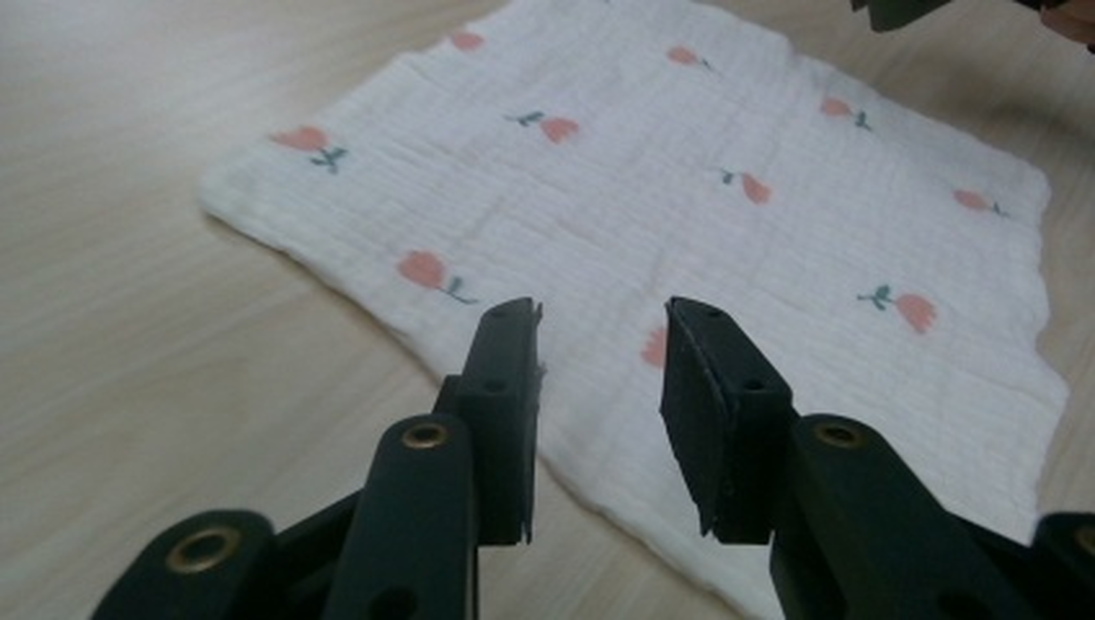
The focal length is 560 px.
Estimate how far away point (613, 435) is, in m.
0.162
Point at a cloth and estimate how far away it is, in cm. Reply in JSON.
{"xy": [672, 205], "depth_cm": 22.3}
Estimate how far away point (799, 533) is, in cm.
7.0
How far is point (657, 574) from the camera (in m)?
0.142
